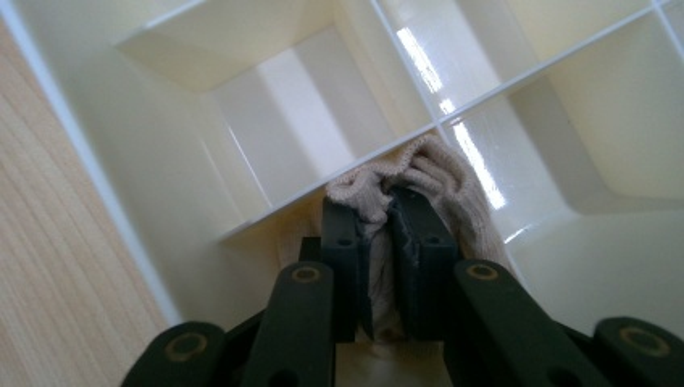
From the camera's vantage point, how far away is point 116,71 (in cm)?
8.5

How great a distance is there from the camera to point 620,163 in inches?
4.82

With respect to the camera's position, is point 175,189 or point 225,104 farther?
point 225,104

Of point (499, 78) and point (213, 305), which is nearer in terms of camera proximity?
point (213, 305)

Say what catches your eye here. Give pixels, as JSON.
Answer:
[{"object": "pale beige knitted cloth", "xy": [428, 173]}]

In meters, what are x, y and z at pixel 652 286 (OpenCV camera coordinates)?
(0.119, 0.036, 0.134)

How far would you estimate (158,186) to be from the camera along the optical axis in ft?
0.253

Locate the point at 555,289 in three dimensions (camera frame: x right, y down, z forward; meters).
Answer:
(0.083, 0.037, 0.134)

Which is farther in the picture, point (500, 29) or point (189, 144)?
point (500, 29)

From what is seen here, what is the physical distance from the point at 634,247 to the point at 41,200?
0.760ft

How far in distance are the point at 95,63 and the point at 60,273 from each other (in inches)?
4.11

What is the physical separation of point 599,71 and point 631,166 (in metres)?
0.035

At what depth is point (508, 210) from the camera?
13.5 centimetres

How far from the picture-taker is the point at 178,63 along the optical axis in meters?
0.110

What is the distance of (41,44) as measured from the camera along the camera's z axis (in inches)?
2.48

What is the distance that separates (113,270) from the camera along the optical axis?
0.140 metres

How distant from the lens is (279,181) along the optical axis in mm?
137

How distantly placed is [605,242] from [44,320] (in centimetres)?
22.1
